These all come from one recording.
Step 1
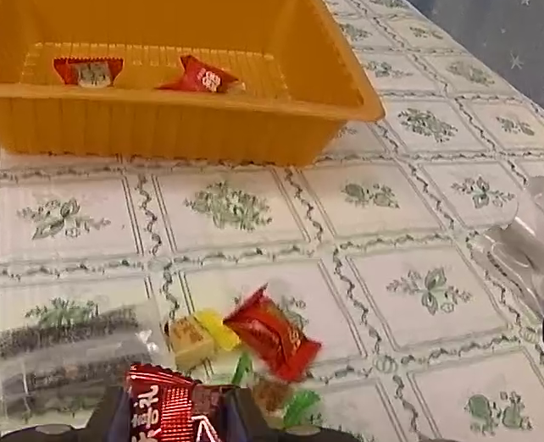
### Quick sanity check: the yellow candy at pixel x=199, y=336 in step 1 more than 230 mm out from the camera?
yes

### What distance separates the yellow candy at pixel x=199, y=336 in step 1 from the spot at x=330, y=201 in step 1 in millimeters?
156 mm

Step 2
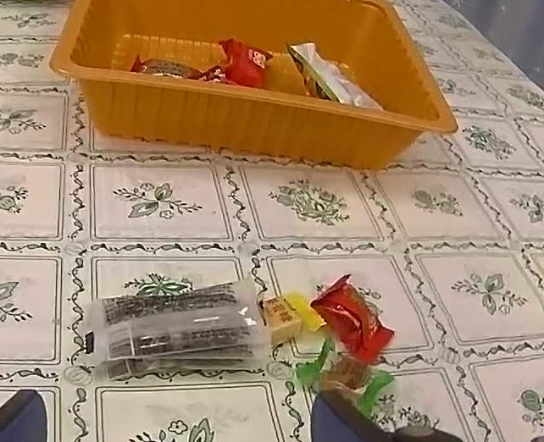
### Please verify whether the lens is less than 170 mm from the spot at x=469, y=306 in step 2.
no

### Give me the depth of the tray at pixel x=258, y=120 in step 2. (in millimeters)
415 mm

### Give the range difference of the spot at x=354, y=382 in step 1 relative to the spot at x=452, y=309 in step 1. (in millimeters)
-52 mm

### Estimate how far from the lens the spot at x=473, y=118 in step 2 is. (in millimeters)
565 mm

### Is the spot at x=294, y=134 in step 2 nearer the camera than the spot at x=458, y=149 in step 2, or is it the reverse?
the spot at x=294, y=134 in step 2

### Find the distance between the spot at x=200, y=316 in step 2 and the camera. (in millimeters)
293 mm

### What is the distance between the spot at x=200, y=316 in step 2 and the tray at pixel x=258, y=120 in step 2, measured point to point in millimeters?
166 mm

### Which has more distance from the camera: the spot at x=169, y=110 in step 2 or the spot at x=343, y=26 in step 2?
the spot at x=343, y=26 in step 2

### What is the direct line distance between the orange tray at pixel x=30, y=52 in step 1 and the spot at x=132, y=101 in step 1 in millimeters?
192 mm

